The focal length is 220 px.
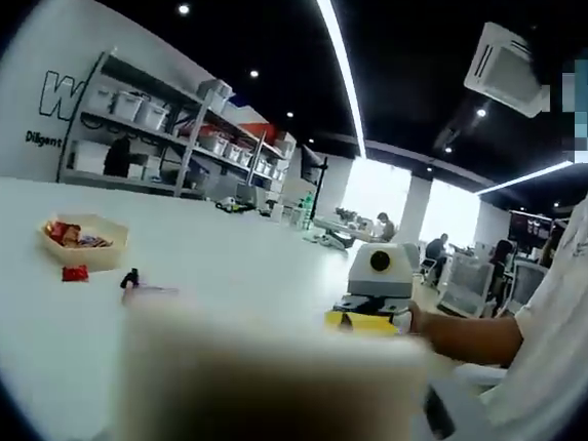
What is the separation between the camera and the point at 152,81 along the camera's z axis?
1.559 meters

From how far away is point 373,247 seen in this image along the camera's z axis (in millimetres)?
230

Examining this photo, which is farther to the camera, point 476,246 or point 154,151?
point 476,246

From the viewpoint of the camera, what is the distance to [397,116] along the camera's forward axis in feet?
10.940

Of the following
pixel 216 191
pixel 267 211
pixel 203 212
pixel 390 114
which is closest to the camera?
pixel 203 212

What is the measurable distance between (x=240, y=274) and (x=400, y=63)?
297.5 cm

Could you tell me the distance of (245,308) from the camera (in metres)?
0.293

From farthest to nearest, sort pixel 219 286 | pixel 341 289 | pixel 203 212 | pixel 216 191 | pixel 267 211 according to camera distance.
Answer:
pixel 216 191 > pixel 267 211 > pixel 203 212 > pixel 341 289 > pixel 219 286

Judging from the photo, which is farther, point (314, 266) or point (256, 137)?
point (256, 137)

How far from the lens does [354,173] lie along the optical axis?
547.6cm

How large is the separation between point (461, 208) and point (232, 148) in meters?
5.424

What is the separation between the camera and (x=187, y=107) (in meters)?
2.378

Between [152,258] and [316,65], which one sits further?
[316,65]

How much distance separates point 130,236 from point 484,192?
20.883 ft

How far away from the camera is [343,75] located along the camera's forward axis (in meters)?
2.072

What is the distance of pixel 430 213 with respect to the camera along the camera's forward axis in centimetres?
470.1

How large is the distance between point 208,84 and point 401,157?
4.596m

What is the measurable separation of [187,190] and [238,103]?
2.206 metres

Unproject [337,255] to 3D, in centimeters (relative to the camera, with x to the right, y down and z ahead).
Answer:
(17.3, 14.3, 85.5)

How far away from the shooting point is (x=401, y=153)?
15.037 ft

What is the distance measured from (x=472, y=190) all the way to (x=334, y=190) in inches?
151.17

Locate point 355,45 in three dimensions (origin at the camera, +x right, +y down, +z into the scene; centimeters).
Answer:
(73.4, -214.2, 192.9)

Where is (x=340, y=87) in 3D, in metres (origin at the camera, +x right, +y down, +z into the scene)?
(0.730, -2.141, 2.965)
